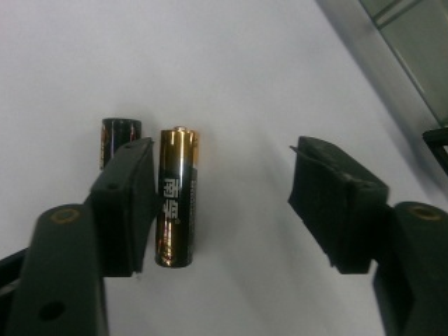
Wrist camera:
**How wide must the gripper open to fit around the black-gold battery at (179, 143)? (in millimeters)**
11 millimeters

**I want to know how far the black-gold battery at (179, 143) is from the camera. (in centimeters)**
10.6 centimeters

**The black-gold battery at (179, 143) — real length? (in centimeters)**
4.9 centimeters

